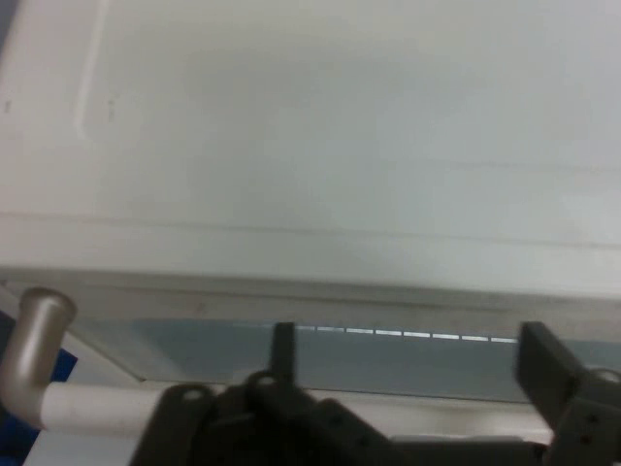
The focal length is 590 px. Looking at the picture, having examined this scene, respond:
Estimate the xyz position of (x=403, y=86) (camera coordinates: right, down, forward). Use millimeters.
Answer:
(41, -65, 262)

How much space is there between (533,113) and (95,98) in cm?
19.0

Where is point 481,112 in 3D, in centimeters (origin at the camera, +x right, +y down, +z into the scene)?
(7.5, -5.3, 25.8)

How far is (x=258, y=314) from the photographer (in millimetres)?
256

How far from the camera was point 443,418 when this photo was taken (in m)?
0.219

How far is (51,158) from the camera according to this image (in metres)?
0.244

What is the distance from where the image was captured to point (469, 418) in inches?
8.61

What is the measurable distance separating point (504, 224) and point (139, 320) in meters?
0.170

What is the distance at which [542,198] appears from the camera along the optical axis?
24.4 centimetres

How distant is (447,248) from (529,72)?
95 mm

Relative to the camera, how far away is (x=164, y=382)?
41.9 centimetres

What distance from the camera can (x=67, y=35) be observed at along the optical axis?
26.5 centimetres

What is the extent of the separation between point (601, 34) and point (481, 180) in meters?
0.098

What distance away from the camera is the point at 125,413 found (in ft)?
0.718

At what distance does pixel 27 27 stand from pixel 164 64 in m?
0.065

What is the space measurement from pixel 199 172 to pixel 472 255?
11.6 cm

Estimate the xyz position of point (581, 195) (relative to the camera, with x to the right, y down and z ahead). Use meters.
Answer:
(0.112, -0.015, 0.245)

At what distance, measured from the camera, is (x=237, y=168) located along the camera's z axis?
245 millimetres
